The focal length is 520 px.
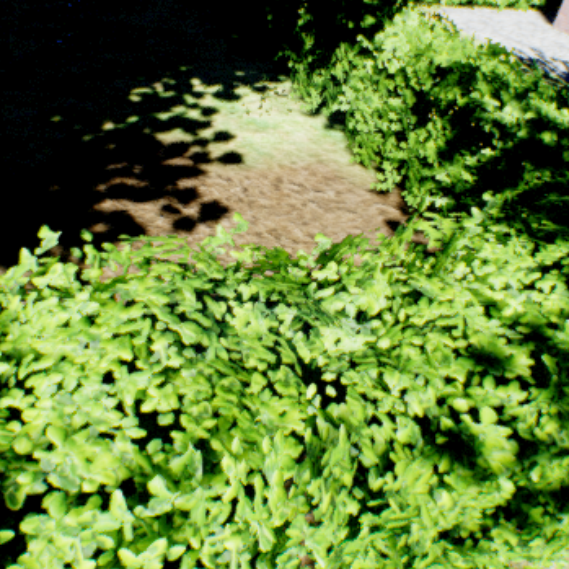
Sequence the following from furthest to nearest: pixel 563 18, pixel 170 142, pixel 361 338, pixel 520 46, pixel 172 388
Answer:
pixel 563 18, pixel 520 46, pixel 170 142, pixel 361 338, pixel 172 388

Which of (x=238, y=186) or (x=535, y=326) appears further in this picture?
(x=238, y=186)

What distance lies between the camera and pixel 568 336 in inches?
102

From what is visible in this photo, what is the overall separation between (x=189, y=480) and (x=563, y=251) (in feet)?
8.03

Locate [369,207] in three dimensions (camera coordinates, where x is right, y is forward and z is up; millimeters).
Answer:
(1175, 7156, 1111)

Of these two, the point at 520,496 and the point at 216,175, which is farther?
the point at 216,175

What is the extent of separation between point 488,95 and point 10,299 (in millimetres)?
4818

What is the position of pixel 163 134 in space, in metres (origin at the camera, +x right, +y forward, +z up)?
(-1.88, 7.81, 2.36)

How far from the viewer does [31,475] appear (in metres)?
1.72

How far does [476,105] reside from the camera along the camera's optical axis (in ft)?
16.9

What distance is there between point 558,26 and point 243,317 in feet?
67.3

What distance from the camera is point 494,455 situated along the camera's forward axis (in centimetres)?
213

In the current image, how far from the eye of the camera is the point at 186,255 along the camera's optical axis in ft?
7.80

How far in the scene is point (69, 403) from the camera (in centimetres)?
201

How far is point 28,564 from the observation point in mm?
1793

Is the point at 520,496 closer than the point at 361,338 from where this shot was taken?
No

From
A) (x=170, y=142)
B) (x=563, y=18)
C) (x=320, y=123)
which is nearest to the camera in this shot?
(x=170, y=142)

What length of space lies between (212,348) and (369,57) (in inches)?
263

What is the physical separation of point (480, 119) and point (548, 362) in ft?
11.1

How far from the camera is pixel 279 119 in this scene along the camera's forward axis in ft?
28.9

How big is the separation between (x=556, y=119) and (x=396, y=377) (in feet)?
12.5

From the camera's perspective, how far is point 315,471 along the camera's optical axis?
2142 mm

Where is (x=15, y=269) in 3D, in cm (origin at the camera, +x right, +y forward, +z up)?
(-116, 227, 8)
